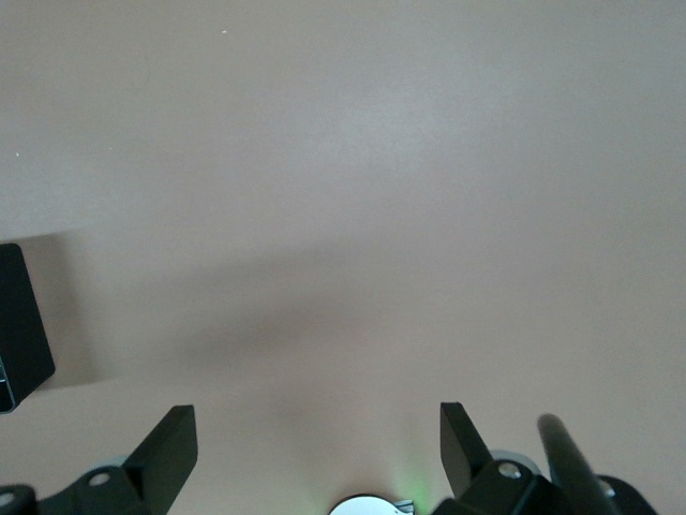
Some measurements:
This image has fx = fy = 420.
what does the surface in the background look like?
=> plain, smooth and greyish beige
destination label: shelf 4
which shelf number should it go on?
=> shelf 4
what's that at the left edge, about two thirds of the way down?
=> a black object with rounded corners, partly cut off
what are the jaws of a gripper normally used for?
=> they're for grabbing and holding things.
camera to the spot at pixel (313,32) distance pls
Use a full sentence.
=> Looking through the camera, the spot at pixel (313,32) is about 595 millimeters away.
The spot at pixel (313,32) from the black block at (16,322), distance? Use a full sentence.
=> In the real scene, the spot at pixel (313,32) and the black block at (16,322) are separated by 602 millimeters, point to point.
